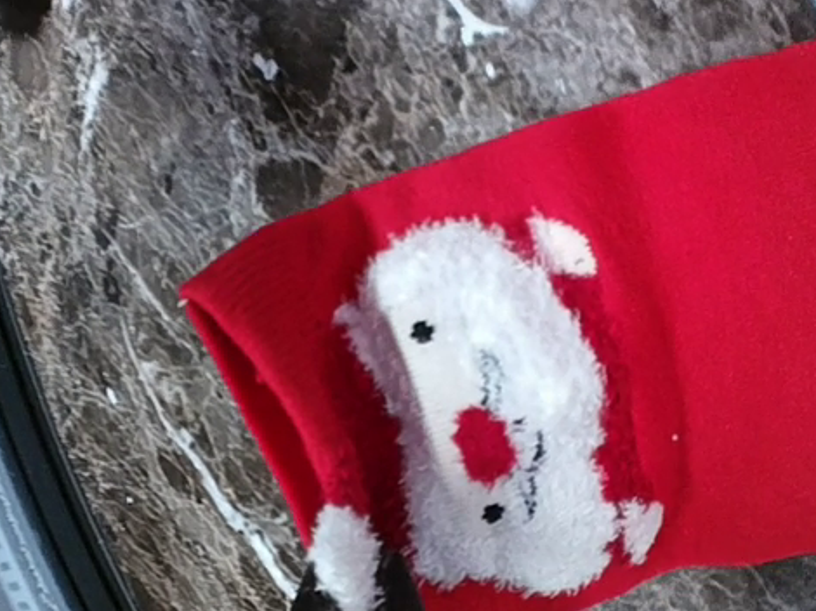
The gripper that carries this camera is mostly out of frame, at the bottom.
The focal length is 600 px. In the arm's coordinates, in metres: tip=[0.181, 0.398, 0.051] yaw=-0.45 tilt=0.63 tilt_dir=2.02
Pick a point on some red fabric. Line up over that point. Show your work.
Red fabric: at (745, 197)
Going straight down, the gripper lands at: (462, 488)
Gap right in the image ≈ 0.046 m
Gap up in the image ≈ 0.056 m
Image right, in the arm's axes = (cos(yaw), sin(yaw)) = (cos(-0.45), sin(-0.45)) = (0.900, -0.435)
Image up, in the arm's axes = (-sin(yaw), cos(yaw)) = (0.435, 0.900)
Move = gap right × image right + gap up × image up = 0.046 × (0.900, -0.435) + 0.056 × (0.435, 0.900) = (0.066, 0.030) m
Target = tip + move = (0.181, 0.398) + (0.066, 0.030) = (0.247, 0.428) m
Distance to move = √(0.066² + 0.030²) = 0.072 m
Already lined up (within 0.02 m)? 0.072 ≥ 0.02, so no
